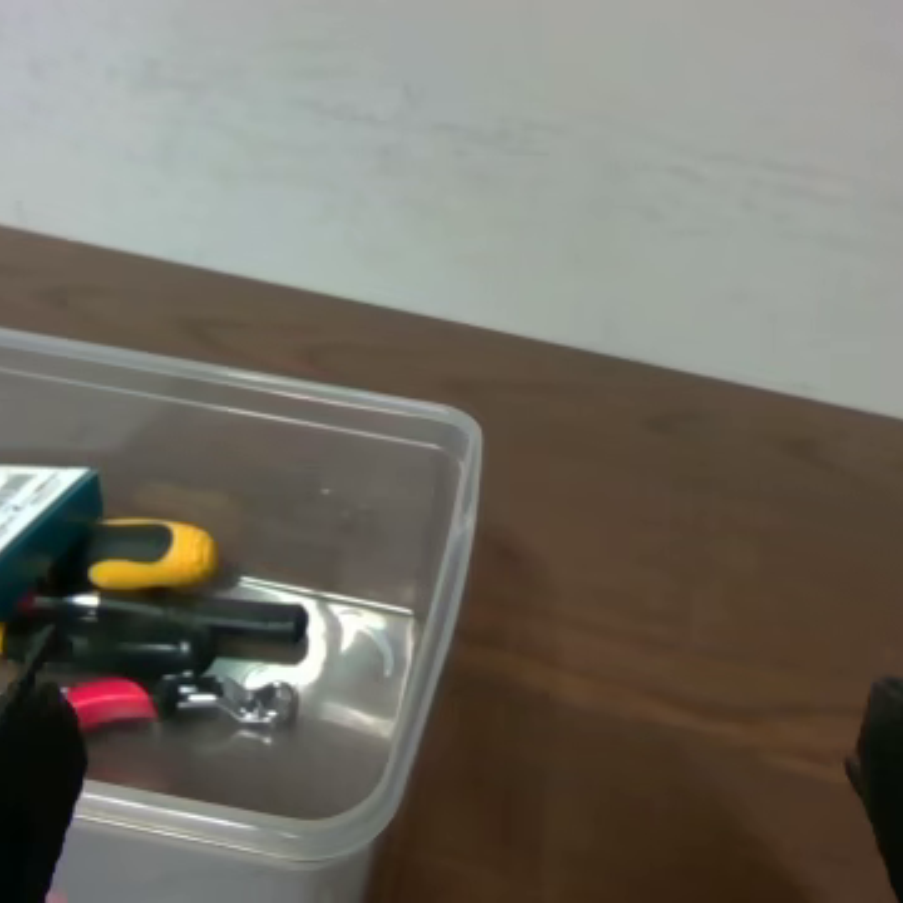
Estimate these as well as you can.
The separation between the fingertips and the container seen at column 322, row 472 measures 24.3 cm.
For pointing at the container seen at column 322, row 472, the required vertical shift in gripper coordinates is down.
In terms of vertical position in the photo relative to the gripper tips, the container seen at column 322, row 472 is further up.
